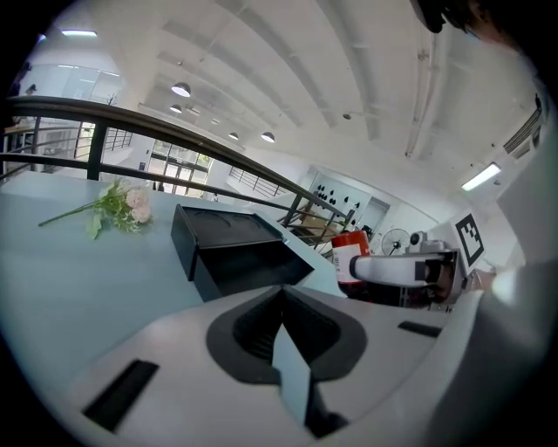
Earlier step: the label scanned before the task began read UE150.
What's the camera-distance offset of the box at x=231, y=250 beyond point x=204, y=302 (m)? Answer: 0.06 metres
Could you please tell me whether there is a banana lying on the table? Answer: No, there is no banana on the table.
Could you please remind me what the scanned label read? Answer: It read UE150.
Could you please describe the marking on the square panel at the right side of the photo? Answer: It has a bold black-and-white blocky pattern.
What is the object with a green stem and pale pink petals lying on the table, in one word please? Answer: Flower
